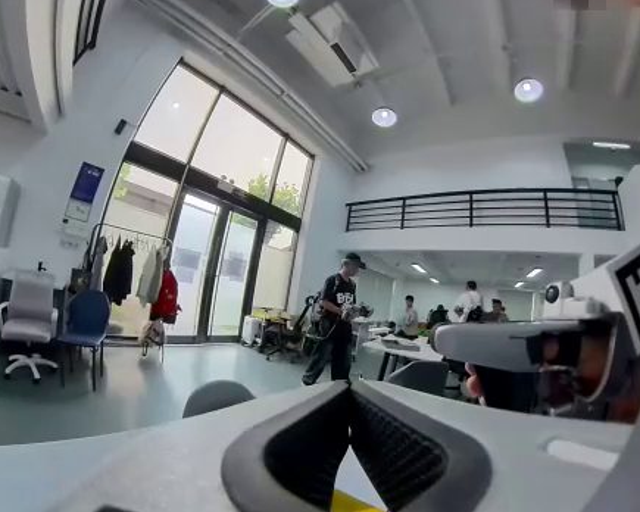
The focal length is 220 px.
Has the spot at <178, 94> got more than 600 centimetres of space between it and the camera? no
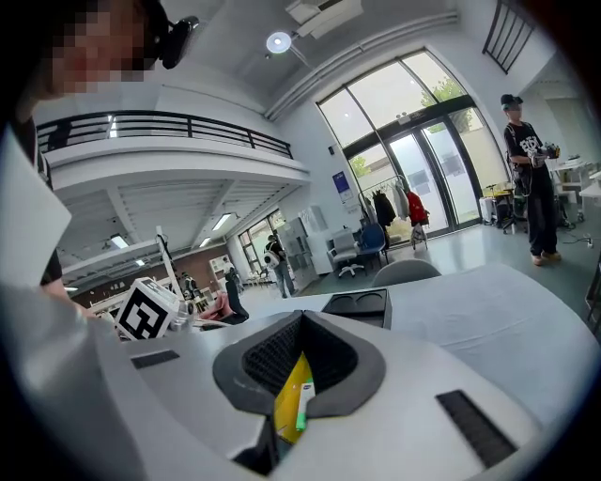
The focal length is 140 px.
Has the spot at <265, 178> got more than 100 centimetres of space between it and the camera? yes
